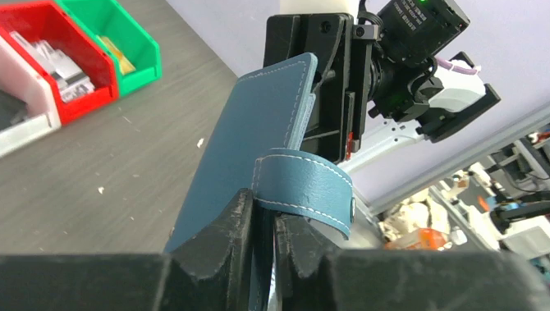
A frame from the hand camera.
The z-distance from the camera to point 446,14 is 26 centimetres.
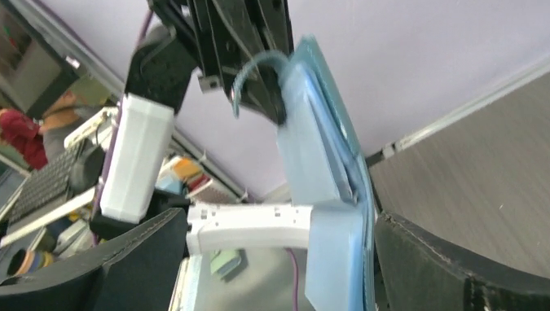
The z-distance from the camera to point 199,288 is 82 centimetres.
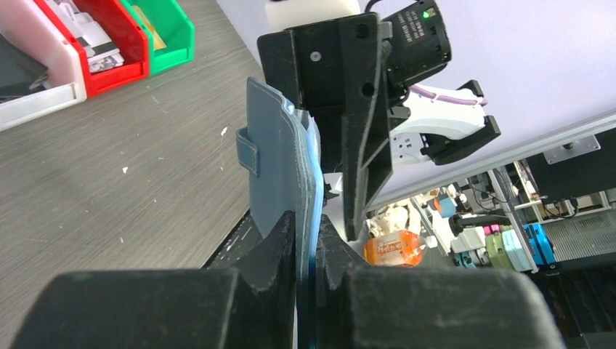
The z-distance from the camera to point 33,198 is 37 centimetres.
